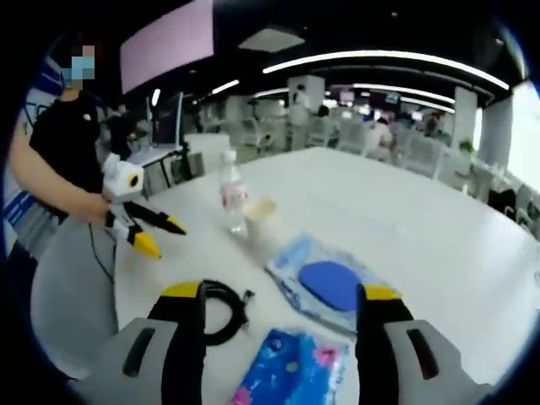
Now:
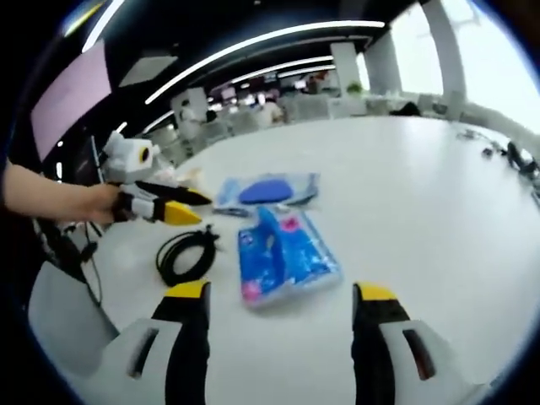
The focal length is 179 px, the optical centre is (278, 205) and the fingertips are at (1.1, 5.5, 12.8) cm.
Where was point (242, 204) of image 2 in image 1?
[298, 285]
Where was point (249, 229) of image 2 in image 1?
[284, 333]
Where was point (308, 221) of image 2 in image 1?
[342, 367]
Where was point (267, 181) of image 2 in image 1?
[341, 267]
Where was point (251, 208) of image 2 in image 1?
[304, 300]
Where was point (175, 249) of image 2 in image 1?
[206, 292]
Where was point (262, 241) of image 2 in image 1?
[285, 360]
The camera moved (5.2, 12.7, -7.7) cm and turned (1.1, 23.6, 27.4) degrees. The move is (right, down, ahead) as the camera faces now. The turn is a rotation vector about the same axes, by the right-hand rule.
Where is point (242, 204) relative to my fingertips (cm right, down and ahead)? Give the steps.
Match in image 1: (298, 285)
Lens distortion: small
With the camera's turn undone = (298, 285) rotated by (-1.1, -23.6, -27.4) degrees = (262, 288)
Shift in y = 288 - 204 = 84 px
Pixels from centre = 288 - 205 = 83 px
Depth = (focal length × move down - pixels from centre × move ahead) / shift = (179 × 12.7 - 83 × (-7.7)) / 84 = (2273.3 - (-639.1)) / 84 = 2912.4 / 84 = 34.7 cm
Right of the camera = (x - centre x) × depth / focal length = (242 - 278) × 34.7 / 179 = -7.0 cm
Down from the camera = (y - centre y) × depth / focal length = (204 - 205) × 34.7 / 179 = -0.2 cm
From the fingertips = (right, down, depth) - fingertips = (-7.0, -0.2, 34.7) - (1.1, 5.5, 12.8) = (-8.1, -5.7, 21.9) cm
If I closed now, would that point be between the fingertips? no
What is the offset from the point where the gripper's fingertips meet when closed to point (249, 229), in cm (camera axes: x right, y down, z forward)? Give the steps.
Match in image 1: (284, 333)
Lens distortion: too large to triangulate
Depth ≈ 26.1 cm
Right of the camera = (x - centre x) × depth / focal length = (249 - 278) × 26.1 / 179 = -4.2 cm
Down from the camera = (y - centre y) × depth / focal length = (229 - 205) × 26.1 / 179 = 3.5 cm
From the fingertips = (right, down, depth) - fingertips = (-4.2, 3.5, 26.1) - (1.1, 5.5, 12.8) = (-5.3, -2.0, 13.3) cm
If I closed now, would that point be between the fingertips? no
